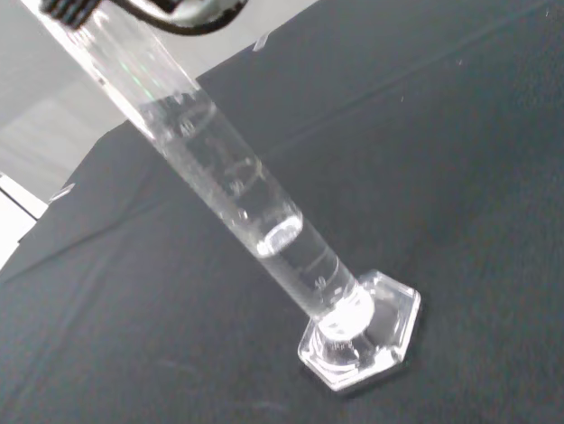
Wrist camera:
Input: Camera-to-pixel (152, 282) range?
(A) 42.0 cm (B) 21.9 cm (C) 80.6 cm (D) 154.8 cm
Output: A
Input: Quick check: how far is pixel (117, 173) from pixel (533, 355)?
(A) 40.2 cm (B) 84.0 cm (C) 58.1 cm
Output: C
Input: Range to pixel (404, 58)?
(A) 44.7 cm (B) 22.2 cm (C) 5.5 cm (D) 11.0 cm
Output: A
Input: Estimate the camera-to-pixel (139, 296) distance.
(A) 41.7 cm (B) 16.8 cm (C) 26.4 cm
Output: A
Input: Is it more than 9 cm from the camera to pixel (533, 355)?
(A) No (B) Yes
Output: B
